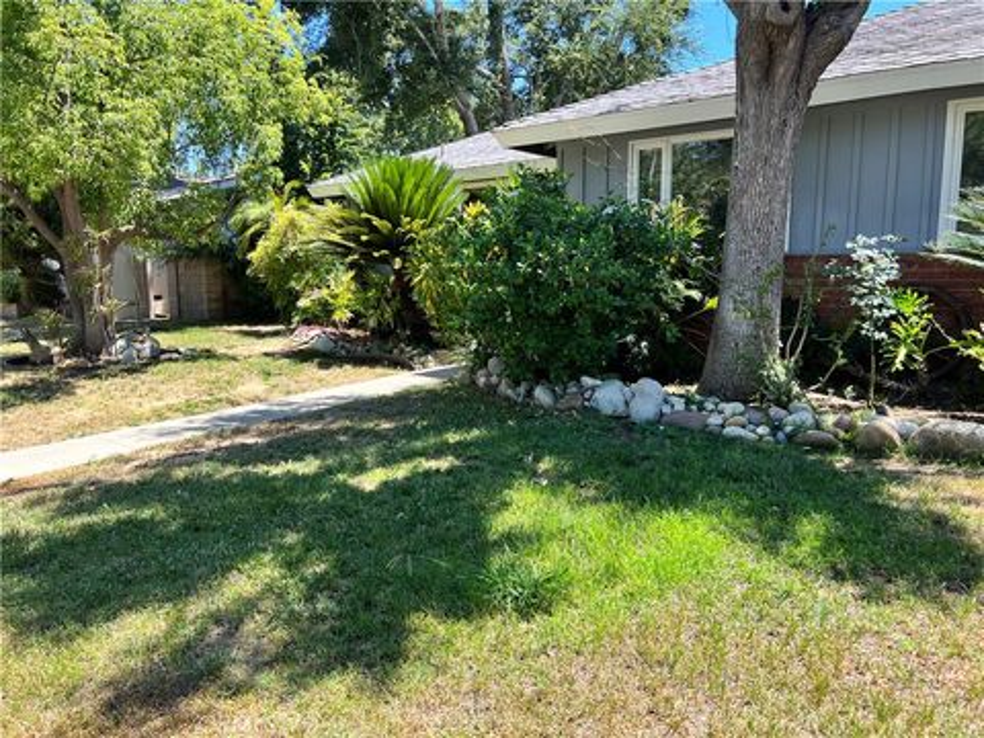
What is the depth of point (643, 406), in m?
6.344
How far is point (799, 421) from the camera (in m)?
5.783
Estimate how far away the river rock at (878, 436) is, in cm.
535.0
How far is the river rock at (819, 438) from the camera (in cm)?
553.9
